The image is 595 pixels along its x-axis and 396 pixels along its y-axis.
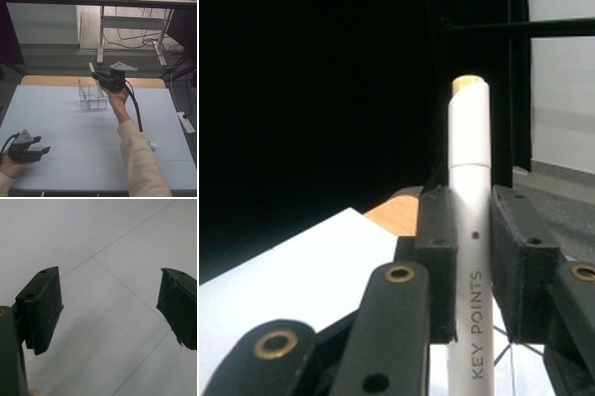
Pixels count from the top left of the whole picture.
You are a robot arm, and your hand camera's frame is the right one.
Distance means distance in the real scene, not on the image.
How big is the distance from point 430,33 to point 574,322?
1248 millimetres

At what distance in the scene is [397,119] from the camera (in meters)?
1.208

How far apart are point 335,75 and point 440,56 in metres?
0.405

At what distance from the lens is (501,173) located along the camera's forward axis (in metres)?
1.298

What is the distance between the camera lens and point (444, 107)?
130.3 cm

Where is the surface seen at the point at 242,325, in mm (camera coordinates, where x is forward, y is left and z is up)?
(383, 155, -130)

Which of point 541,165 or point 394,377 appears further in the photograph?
point 541,165

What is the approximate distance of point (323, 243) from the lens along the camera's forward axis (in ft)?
1.588

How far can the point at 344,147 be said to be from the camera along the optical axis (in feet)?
3.552

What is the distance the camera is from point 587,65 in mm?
1352

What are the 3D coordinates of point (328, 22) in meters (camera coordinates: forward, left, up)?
(0.952, 0.175, 0.456)

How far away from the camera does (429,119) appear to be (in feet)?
4.315

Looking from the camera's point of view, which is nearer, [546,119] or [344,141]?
[344,141]

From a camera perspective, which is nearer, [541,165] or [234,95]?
[234,95]

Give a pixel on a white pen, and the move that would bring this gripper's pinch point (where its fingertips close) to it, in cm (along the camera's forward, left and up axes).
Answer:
(470, 239), offset (-1.9, 0.3, -0.5)

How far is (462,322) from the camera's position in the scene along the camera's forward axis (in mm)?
87

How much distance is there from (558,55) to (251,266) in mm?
1457

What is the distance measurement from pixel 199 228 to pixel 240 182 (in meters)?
0.134
